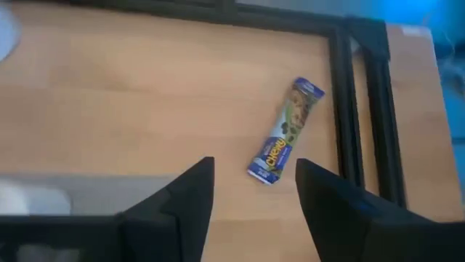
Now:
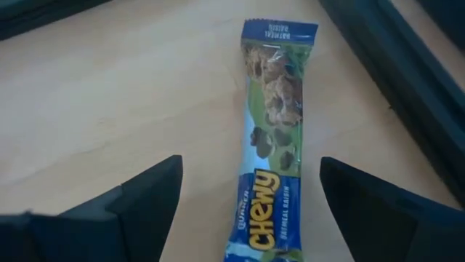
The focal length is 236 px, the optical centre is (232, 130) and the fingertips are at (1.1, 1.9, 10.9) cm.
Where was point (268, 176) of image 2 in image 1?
[282, 141]
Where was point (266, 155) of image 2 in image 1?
[284, 133]
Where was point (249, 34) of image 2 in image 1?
[297, 82]
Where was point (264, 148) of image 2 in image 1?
[285, 130]
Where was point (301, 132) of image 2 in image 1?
[300, 131]
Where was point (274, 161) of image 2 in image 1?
[286, 136]
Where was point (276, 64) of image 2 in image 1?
[303, 101]
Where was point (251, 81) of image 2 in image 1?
[289, 103]
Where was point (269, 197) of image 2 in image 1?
[279, 148]
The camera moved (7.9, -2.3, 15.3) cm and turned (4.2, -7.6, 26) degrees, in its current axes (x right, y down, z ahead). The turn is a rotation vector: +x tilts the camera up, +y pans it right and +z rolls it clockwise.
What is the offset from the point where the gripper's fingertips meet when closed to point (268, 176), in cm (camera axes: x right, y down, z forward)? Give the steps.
In image 1: (282, 141)
Lens distortion: small
Without the rotation = (282, 141) rotated by (-4.2, 7.6, -26) degrees = (319, 127)
Shift in x = 319 − 268 = 51 px
Pixels from centre = 319 − 232 = 87 px
Depth = (focal length × move right − pixels from centre × move ahead) ÷ shift = (236 × 7.9 − 87 × 15.3) ÷ 51 = (1864.4 − 1331.1) ÷ 51 = 533.3 ÷ 51 = 10.5 cm
Right of the camera = (x − centre x) × depth ÷ focal length = (268 − 232) × 10.5 ÷ 236 = 1.6 cm
Down from the camera = (y − centre y) × depth ÷ focal length = (176 − 130) × 10.5 ÷ 236 = 2.0 cm
From the fingertips = (right, down, depth) − fingertips = (1.6, 2.0, 10.5) − (1.1, 1.9, 10.9) = (0.5, 0.1, -0.4) cm
If I closed now, would that point be between the fingertips? yes
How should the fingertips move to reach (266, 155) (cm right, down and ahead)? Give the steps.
In image 1: (284, 133)
Lens distortion: small
Without the rotation = (284, 133) rotated by (-4.2, 7.6, -26) degrees = (317, 119)
Shift in x = 317 − 266 = 51 px
Pixels from centre = 317 − 232 = 85 px
Depth = (focal length × move right − pixels from centre × move ahead) ÷ shift = (236 × 7.9 − 85 × 15.3) ÷ 51 = (1864.4 − 1300.5) ÷ 51 = 563.9 ÷ 51 = 11.1 cm
Right of the camera = (x − centre x) × depth ÷ focal length = (266 − 232) × 11.1 ÷ 236 = 1.6 cm
Down from the camera = (y − centre y) × depth ÷ focal length = (155 − 130) × 11.1 ÷ 236 = 1.2 cm
From the fingertips = (right, down, depth) − fingertips = (1.6, 1.2, 11.1) − (1.1, 1.9, 10.9) = (0.5, -0.7, 0.2) cm
If I closed now, would that point be between the fingertips? yes
